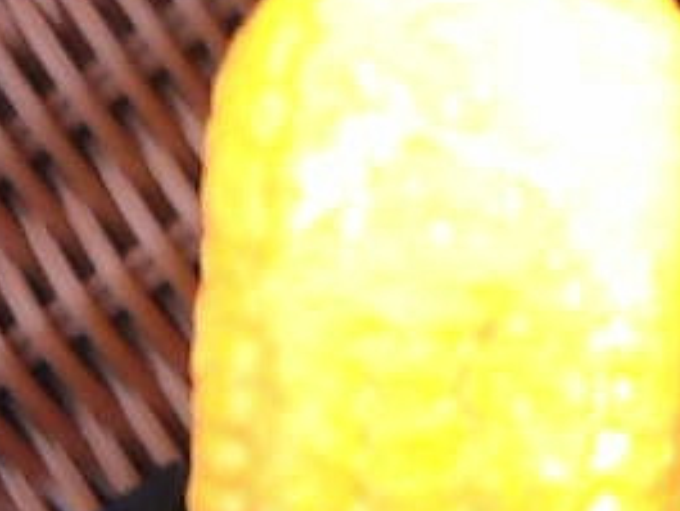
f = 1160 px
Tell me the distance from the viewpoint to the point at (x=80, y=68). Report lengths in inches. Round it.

6

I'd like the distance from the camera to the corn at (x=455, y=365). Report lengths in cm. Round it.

9

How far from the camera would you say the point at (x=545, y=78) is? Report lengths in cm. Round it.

9

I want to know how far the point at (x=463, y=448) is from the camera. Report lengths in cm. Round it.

9

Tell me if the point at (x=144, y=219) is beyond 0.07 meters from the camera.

Yep

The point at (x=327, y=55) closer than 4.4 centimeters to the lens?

Nope

